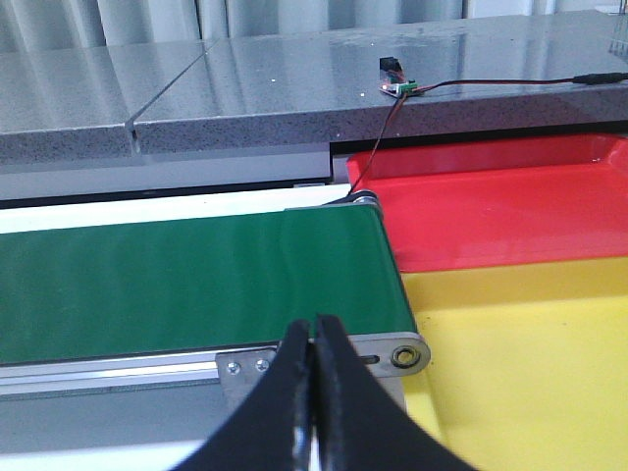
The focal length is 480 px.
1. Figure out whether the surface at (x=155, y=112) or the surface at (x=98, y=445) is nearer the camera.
The surface at (x=98, y=445).
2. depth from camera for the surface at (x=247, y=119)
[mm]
541 mm.
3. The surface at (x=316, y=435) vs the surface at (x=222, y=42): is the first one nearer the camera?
Yep.
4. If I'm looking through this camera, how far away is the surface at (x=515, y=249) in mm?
438 mm.
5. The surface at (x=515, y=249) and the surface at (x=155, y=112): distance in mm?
424 mm.
